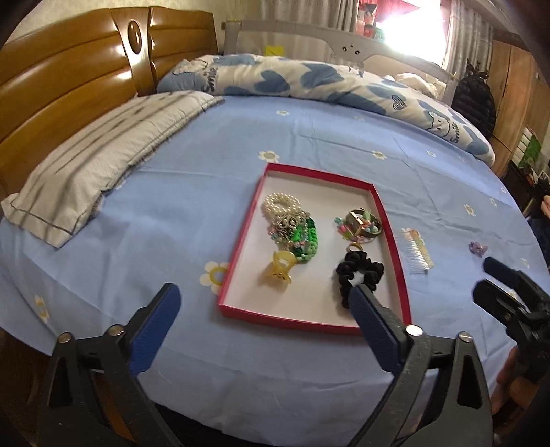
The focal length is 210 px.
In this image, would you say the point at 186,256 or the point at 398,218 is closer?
the point at 186,256

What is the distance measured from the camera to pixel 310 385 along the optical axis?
16.3cm

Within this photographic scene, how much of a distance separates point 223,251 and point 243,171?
0.647 feet

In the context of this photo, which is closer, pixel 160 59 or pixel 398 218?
pixel 398 218

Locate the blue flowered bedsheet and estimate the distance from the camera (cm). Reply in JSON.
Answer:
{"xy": [206, 179], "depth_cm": 38.1}

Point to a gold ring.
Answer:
[356,247]

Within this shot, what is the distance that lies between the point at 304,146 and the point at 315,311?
40.7 centimetres

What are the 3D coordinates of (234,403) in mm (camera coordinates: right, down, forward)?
(-29, 167, 149)

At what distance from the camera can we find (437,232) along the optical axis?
12.96 inches

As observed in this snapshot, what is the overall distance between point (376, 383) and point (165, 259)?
0.292m

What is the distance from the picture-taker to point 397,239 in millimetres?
310

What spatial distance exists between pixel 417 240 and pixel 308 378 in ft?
0.947

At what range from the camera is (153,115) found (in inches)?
18.81

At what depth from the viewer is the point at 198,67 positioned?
72.7 centimetres

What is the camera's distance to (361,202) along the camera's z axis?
0.370 m

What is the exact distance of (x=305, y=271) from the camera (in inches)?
10.19

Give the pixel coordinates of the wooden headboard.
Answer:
(69, 79)

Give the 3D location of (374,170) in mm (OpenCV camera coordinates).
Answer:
(267, -139, 458)

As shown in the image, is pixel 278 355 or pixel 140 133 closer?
pixel 278 355

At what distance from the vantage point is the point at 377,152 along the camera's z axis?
0.525 m
